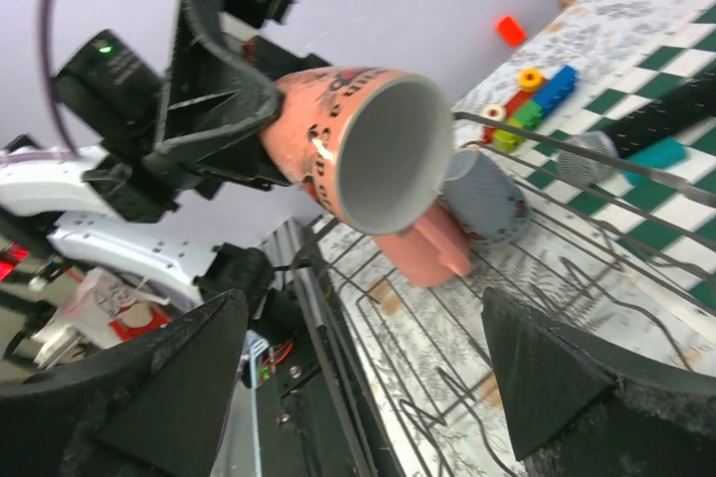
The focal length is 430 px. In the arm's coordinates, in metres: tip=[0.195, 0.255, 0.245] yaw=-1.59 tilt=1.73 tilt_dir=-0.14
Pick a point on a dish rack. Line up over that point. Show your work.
Dish rack: at (606, 292)
Where the gripper would land: below the image
Offset right in the image ≈ 0.070 m
Offset up in the image ≈ 0.142 m
Image right, in the arm's axes = (cos(yaw), sin(yaw)) = (cos(-1.59), sin(-1.59)) = (-0.019, -1.000)
Image up, in the arm's axes = (-sin(yaw), cos(yaw)) = (1.000, -0.019)
Move = offset right * image right + offset up * image up = 0.070 * (-0.019, -1.000) + 0.142 * (1.000, -0.019) = (0.141, -0.073) m
Goal = tip + move = (0.195, 0.255) + (0.141, -0.073) = (0.336, 0.182) m
Distance to move = sqrt(0.141^2 + (-0.073)^2) = 0.159 m
Lined up before moving (within 0.02 m)? 0.159 >= 0.02, so no
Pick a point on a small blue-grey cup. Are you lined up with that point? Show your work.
Small blue-grey cup: at (483, 198)
Where the gripper would land: below the image
Offset right in the image ≈ 0.022 m
Offset up in the image ≈ 0.223 m
Image right, in the arm's axes = (cos(yaw), sin(yaw)) = (cos(-1.59), sin(-1.59)) = (-0.019, -1.000)
Image up, in the arm's axes = (-sin(yaw), cos(yaw)) = (1.000, -0.019)
Move = offset right * image right + offset up * image up = 0.022 * (-0.019, -1.000) + 0.223 * (1.000, -0.019) = (0.223, -0.026) m
Goal = tip + move = (0.195, 0.255) + (0.223, -0.026) = (0.418, 0.229) m
Distance to move = sqrt(0.223^2 + (-0.026)^2) = 0.225 m
Lined up (within 0.02 m)? 0.225 >= 0.02, so no
